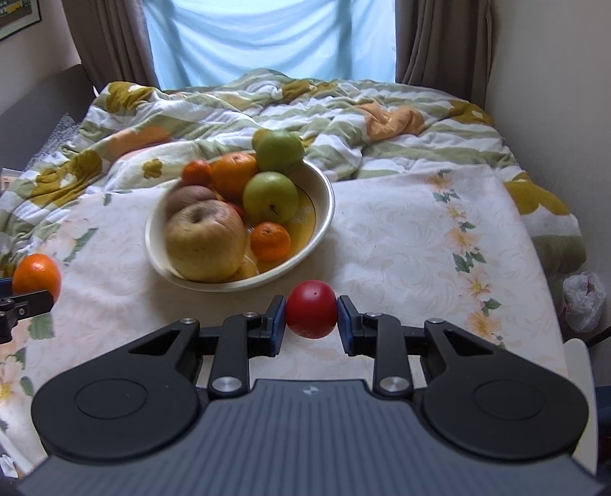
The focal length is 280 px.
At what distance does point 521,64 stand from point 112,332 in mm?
1283

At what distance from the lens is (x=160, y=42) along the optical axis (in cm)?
114.3

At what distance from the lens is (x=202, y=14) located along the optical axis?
1064 mm

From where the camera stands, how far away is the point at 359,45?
118.3 cm

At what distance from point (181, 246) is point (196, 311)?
0.066 metres

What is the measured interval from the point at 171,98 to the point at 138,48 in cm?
58.1

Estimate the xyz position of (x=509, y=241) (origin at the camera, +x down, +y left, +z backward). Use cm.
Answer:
(0.8, -21.4, -24.9)

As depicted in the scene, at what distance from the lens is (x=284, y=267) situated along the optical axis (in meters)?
0.217

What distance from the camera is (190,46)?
1.199 meters

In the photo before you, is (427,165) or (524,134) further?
(524,134)

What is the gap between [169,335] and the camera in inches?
3.22

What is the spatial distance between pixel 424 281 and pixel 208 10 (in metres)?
1.562

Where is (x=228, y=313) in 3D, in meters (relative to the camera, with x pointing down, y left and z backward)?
(0.067, 0.068, -0.230)

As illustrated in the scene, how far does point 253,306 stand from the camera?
234mm

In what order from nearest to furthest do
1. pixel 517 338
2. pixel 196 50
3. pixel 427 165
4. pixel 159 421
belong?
1. pixel 159 421
2. pixel 517 338
3. pixel 427 165
4. pixel 196 50

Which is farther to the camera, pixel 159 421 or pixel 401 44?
pixel 401 44

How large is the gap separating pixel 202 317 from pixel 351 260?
0.144 m

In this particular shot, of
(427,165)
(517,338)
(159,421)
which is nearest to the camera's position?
(159,421)

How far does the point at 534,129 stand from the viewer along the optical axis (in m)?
0.698

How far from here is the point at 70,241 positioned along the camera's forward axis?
1.005ft

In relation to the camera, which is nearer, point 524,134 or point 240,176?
point 240,176

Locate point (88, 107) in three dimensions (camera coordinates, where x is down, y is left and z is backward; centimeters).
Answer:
(-72.3, 125.3, -113.4)

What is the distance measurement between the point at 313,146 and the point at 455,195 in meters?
0.374
